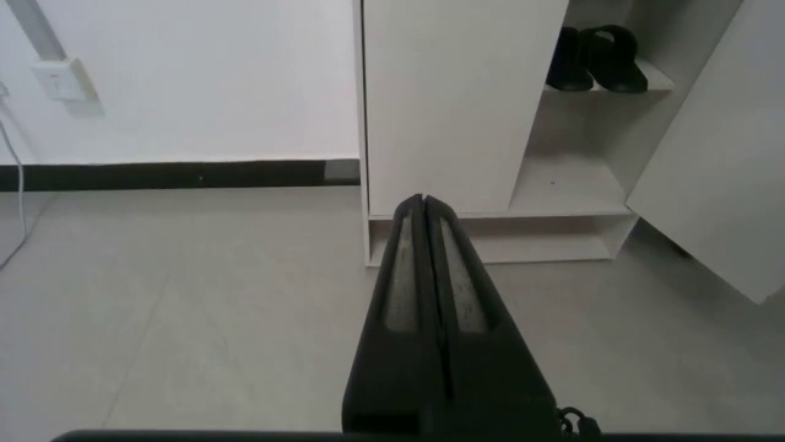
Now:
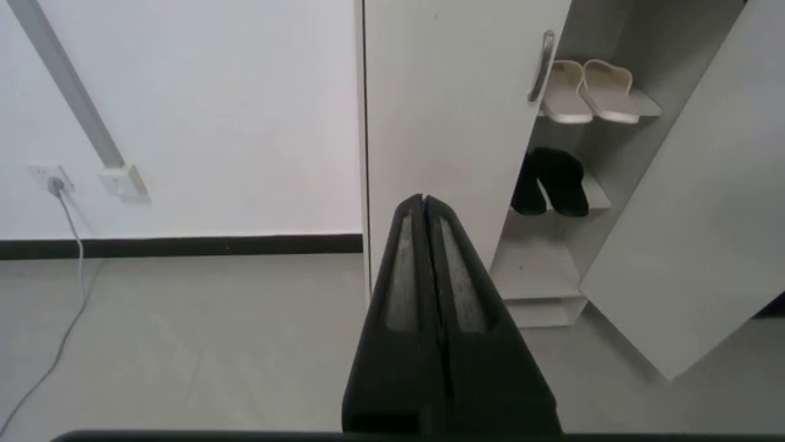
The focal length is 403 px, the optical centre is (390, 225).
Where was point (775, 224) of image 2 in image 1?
out of view
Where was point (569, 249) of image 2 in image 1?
[609, 165]
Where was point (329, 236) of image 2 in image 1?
[319, 161]
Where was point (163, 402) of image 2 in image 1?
[109, 345]
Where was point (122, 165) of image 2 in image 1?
[62, 56]
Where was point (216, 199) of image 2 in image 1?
[182, 109]
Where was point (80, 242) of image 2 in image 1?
[21, 168]
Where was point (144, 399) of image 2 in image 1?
[85, 342]
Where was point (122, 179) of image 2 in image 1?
[62, 76]
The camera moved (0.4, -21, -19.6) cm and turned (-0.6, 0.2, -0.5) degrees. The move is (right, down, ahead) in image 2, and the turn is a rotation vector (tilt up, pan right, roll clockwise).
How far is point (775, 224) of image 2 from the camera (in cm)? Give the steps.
Match in image 1: out of view, so can't triangulate
Estimated depth ~ 59.4 cm
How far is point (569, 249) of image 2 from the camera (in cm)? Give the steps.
Match in image 1: (609, 165)
Lens distortion: small
With the camera's turn undone = (609, 165) rotated by (0.6, -0.2, 0.5) degrees = (608, 163)
Shift in y = 163 - 249 = -86 px
Pixels from centre = 163 - 225 = -62 px
Depth = (focal length * move down - pixels from centre * move ahead) / shift = (403 * (-21) - (-62) * (-19.6)) / (-86) = (-8463 - 1215.2) / (-86) = -9678.2 / (-86) = 112.5 cm
